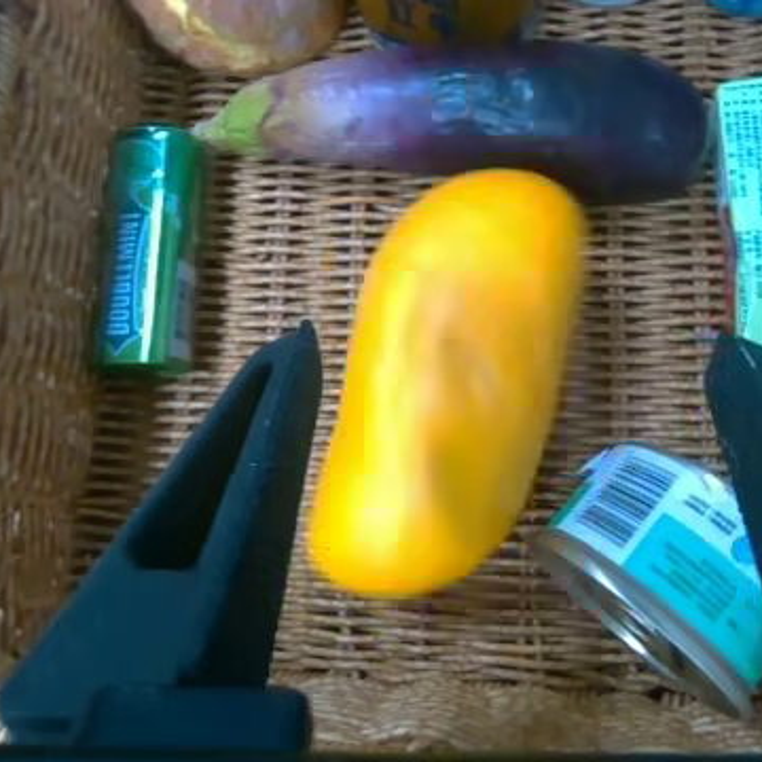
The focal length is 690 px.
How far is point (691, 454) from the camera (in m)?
0.218
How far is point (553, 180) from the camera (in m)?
0.212
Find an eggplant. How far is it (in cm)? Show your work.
Location: (466, 106)
Edge pixels: (268, 76), (705, 141)
Span in pixels = √((705 - 268)² + (141 - 76)²) = 442 px
True span ≈ 14.1 cm
Distance from the camera = focal length · true span / span in pixels = 690 · 14.1 / 442 = 22.0 cm
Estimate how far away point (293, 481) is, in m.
0.106
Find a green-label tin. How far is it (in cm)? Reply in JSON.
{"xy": [678, 561], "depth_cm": 15.2}
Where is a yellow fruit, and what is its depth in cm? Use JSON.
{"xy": [447, 382], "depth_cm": 16.8}
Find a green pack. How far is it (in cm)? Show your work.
Location: (144, 242)
Edge pixels: (141, 372), (159, 125)
Span in pixels = √((159 - 141)² + (372 - 125)²) = 248 px
True span ≈ 8.5 cm
Distance from the camera = focal length · true span / span in pixels = 690 · 8.5 / 248 = 23.6 cm
